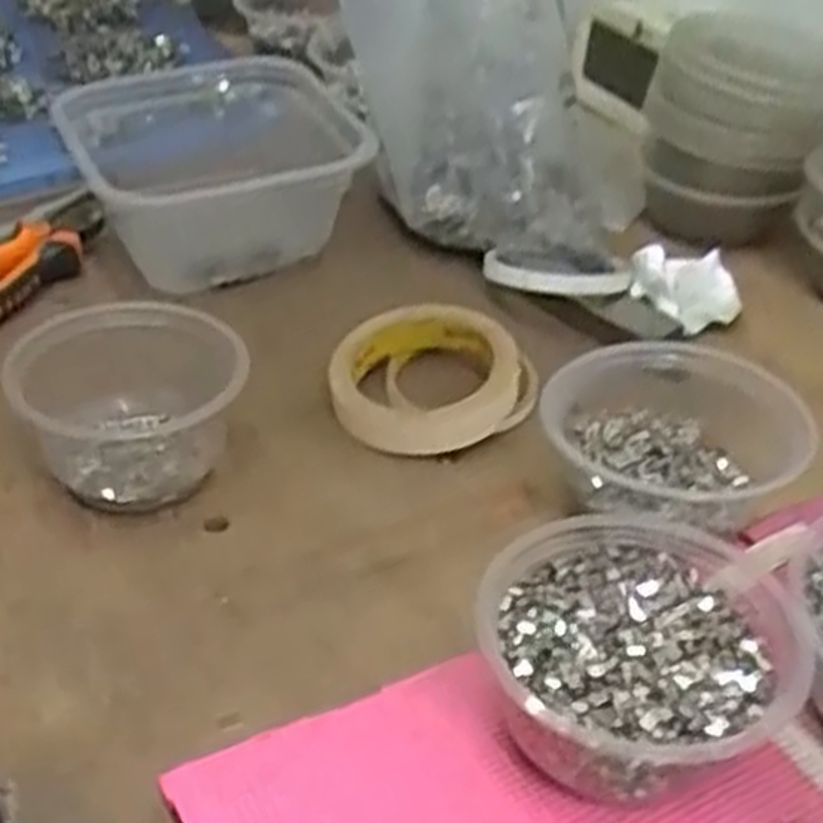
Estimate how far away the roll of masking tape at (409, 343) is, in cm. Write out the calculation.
Edge pixels: (327, 380), (538, 380)
Actual span ≈ 11.3 cm
Apparent span = 538 − 327 = 211 px
Focal length ≈ 1160 px
Distance from the camera = focal length × actual span ÷ apparent span = 1160 × 11.3 ÷ 211 = 62.1 cm
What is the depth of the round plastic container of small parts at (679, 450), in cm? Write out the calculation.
Edge pixels: (539, 405), (815, 457)
Actual span ≈ 13.2 cm
Apparent span = √((815 − 539)² + (457 − 405)²) = 281 px
Distance from the camera = focal length × actual span ÷ apparent span = 1160 × 13.2 ÷ 281 = 54.5 cm
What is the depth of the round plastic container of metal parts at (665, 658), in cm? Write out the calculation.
Edge pixels: (480, 654), (814, 654)
Actual span ≈ 12.8 cm
Apparent span = 814 − 480 = 334 px
Distance from the camera = focal length × actual span ÷ apparent span = 1160 × 12.8 ÷ 334 = 44.5 cm
